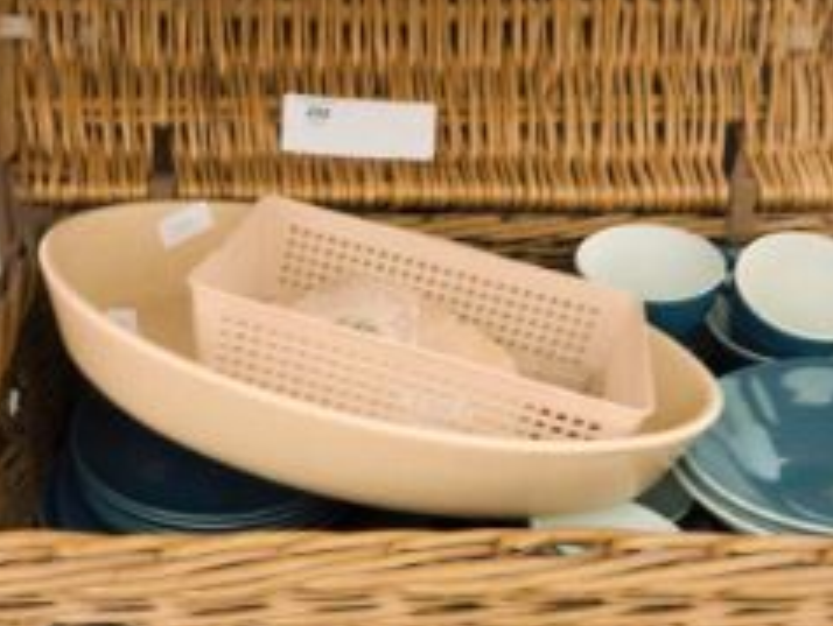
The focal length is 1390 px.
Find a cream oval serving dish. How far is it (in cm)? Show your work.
Position in the image: (299, 435)
Endpoints: (54, 302), (642, 491)
Apparent size = √((642 - 54)² + (491 - 302)²) = 618 px
True size ≈ 29.4 cm
Depth = focal length · true size / apparent size = 1390 · 29.4 / 618 = 66.1 cm
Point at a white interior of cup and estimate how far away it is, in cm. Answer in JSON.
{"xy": [810, 285], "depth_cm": 83.8}
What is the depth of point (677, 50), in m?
0.854
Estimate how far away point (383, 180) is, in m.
0.841
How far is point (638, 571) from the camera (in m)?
0.592
